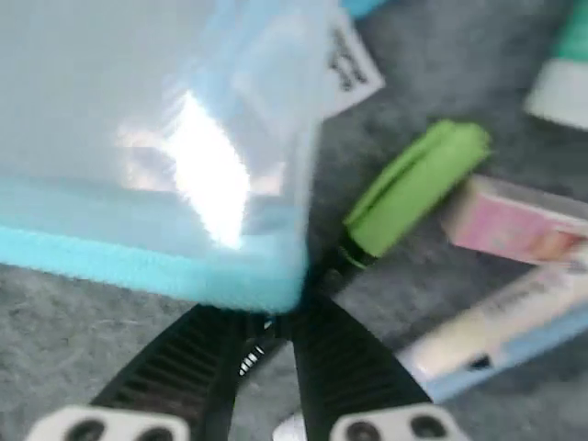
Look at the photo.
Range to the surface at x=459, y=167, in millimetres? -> Estimated at 107 millimetres.
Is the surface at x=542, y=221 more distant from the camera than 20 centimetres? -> no
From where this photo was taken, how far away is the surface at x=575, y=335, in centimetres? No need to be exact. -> Maybe 14 centimetres.
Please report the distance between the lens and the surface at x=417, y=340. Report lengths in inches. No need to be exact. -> Estimated at 6 inches.
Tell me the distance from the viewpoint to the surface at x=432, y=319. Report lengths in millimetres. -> Approximately 140 millimetres.
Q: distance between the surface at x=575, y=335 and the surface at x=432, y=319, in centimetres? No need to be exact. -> I'd say 5 centimetres.
